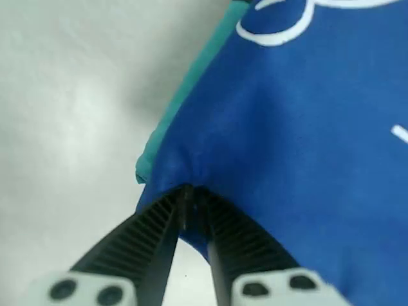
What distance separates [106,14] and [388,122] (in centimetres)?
16.1

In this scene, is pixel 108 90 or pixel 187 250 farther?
pixel 187 250

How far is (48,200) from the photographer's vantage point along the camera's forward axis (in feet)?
0.65

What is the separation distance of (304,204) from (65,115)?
0.488 feet

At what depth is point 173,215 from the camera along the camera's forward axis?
0.11m

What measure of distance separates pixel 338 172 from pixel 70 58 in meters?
0.16

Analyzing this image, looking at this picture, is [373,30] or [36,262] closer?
[373,30]

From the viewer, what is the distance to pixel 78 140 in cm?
18.4

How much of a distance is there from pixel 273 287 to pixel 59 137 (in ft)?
0.53

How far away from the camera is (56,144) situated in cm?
18.5

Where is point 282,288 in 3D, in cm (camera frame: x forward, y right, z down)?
(7.2, 1.9, 3.4)

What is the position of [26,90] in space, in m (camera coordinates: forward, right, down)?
(0.174, -0.105, -0.037)

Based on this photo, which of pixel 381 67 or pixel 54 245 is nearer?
pixel 381 67

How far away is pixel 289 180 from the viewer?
0.15 m

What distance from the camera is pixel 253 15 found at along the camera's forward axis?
0.14 metres

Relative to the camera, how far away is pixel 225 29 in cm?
15.2

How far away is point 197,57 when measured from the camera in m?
0.16
